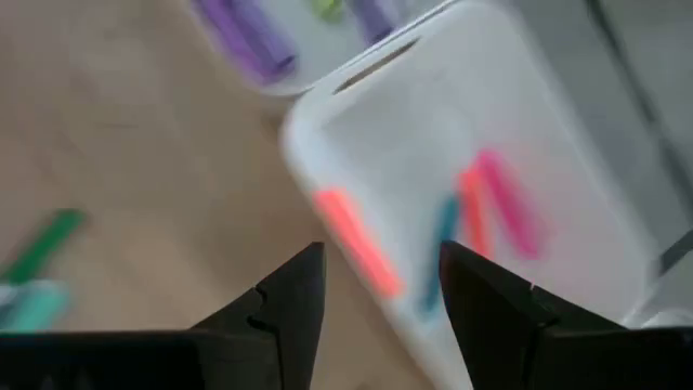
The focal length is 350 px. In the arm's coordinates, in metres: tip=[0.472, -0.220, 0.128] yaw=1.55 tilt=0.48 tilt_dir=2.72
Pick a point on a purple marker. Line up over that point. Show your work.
Purple marker: pixel (256, 43)
Where the gripper would land: (329, 239)
Offset right in the image ≈ -0.048 m
Offset up in the image ≈ 0.117 m
Image right, in the arm's axes = (cos(yaw), sin(yaw)) = (cos(1.55), sin(1.55)) = (0.021, 1.000)
Image up, in the arm's axes = (-sin(yaw), cos(yaw)) = (-1.000, 0.021)
Move = offset right * image right + offset up * image up = -0.048 * (0.021, 1.000) + 0.117 * (-1.000, 0.021) = (-0.118, -0.046) m
Target = tip + move = (0.472, -0.220) + (-0.118, -0.046) = (0.354, -0.266) m
Distance to move = sqrt((-0.118)^2 + (-0.046)^2) = 0.127 m
Already lined up (within 0.02 m)? 0.127 >= 0.02, so no
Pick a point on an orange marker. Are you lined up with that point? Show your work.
Orange marker: pixel (332, 202)
Where the gripper would land: (329, 239)
Offset right in the image ≈ 0.001 m
Offset up in the image ≈ 0.025 m
Image right, in the arm's axes = (cos(yaw), sin(yaw)) = (cos(1.55), sin(1.55)) = (0.021, 1.000)
Image up, in the arm's axes = (-sin(yaw), cos(yaw)) = (-1.000, 0.021)
Move = offset right * image right + offset up * image up = 0.001 * (0.021, 1.000) + 0.025 * (-1.000, 0.021) = (-0.025, 0.002) m
Target = tip + move = (0.472, -0.220) + (-0.025, 0.002) = (0.447, -0.218) m
Distance to move = sqrt((-0.025)^2 + 0.002^2) = 0.025 m
Lined up (within 0.02 m)? 0.025 >= 0.02, so no
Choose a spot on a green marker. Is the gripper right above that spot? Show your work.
Green marker: pixel (49, 239)
Where the gripper would land: (329, 239)
Offset right in the image ≈ -0.161 m
Offset up in the image ≈ 0.001 m
Image right, in the arm's axes = (cos(yaw), sin(yaw)) = (cos(1.55), sin(1.55)) = (0.021, 1.000)
Image up, in the arm's axes = (-sin(yaw), cos(yaw)) = (-1.000, 0.021)
Move = offset right * image right + offset up * image up = -0.161 * (0.021, 1.000) + 0.001 * (-1.000, 0.021) = (-0.004, -0.161) m
Target = tip + move = (0.472, -0.220) + (-0.004, -0.161) = (0.468, -0.381) m
Distance to move = sqrt((-0.004)^2 + (-0.161)^2) = 0.161 m
Lined up (within 0.02 m)? 0.161 >= 0.02, so no
